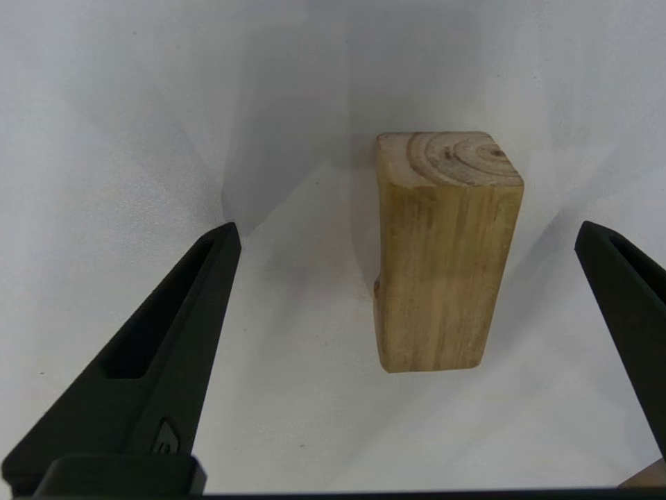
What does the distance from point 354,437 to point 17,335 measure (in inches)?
5.14

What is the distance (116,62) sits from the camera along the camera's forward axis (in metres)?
0.10

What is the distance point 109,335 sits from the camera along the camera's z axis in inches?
6.10

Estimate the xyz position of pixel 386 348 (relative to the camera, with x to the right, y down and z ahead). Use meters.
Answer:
(0.015, 0.026, 0.118)

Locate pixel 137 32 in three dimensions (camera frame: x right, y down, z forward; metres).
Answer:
(-0.041, -0.046, 0.100)

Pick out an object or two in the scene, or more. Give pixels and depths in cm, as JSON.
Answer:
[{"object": "arched block", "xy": [445, 264], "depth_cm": 10.0}]

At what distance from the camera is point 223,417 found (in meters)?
0.18

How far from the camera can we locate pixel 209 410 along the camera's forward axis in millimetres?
181

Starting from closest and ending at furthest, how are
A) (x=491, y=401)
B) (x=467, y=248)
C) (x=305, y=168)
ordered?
(x=467, y=248) → (x=305, y=168) → (x=491, y=401)

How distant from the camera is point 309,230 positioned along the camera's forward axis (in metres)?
0.13

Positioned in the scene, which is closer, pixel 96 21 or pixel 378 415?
pixel 96 21

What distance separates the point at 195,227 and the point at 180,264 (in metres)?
0.03

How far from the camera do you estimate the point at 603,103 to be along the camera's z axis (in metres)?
0.11

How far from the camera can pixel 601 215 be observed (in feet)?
0.42

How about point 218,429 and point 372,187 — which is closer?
point 372,187

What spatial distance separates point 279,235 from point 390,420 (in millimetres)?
106

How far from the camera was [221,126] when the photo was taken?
112 millimetres

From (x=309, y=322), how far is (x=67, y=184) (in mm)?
79
